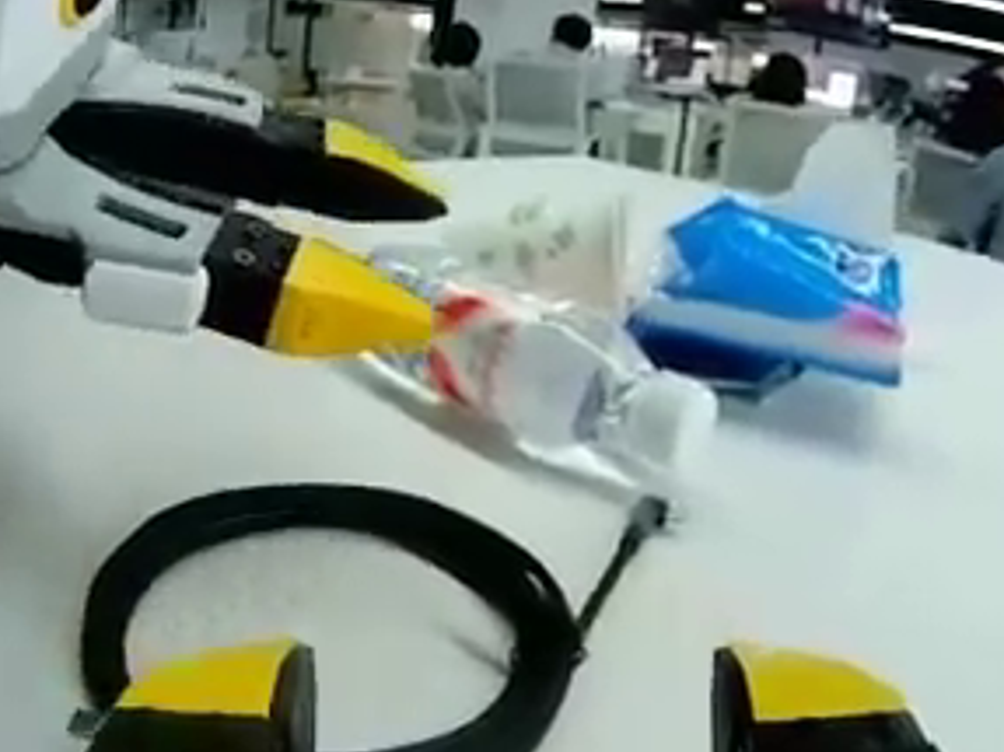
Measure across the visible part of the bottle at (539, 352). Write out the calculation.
Physical size ≈ 5.3 cm
Endpoints: (508, 432), (558, 305)
Apparent size = √((558 - 508)² + (432 - 305)²) = 136 px
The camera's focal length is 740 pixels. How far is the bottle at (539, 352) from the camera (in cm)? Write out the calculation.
Distance from the camera = focal length · physical size / apparent size = 740 · 5.3 / 136 = 28.8 cm
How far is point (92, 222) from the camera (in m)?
0.17
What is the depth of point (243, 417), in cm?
29.3
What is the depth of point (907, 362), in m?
0.43
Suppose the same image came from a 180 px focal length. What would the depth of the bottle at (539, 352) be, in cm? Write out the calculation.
Distance from the camera = focal length · physical size / apparent size = 180 · 5.3 / 136 = 7.0 cm
